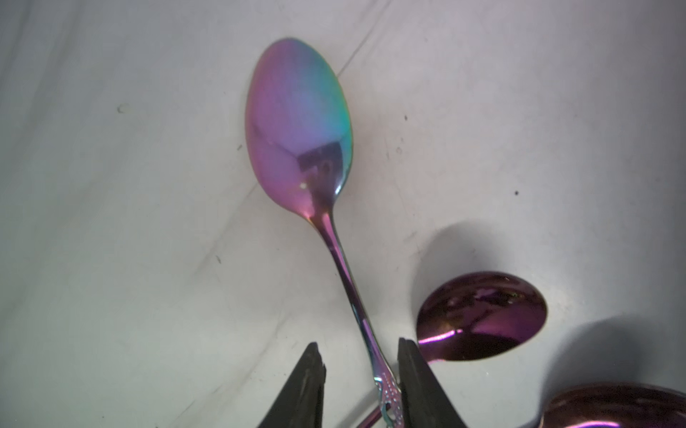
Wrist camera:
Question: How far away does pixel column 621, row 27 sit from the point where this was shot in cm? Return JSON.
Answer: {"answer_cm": 8.0}

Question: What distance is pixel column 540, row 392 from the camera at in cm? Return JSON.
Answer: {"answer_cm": 11.0}

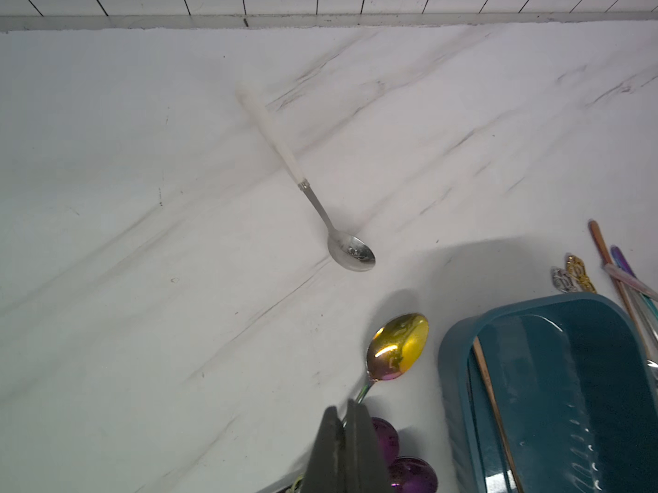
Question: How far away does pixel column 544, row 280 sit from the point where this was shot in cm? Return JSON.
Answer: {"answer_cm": 31.3}

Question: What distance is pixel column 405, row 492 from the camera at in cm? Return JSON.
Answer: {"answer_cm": 24.4}

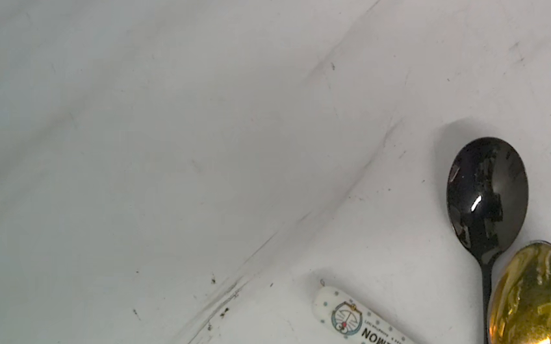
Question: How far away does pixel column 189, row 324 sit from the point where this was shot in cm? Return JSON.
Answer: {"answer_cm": 22.8}

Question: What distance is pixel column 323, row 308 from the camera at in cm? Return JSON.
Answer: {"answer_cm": 19.7}

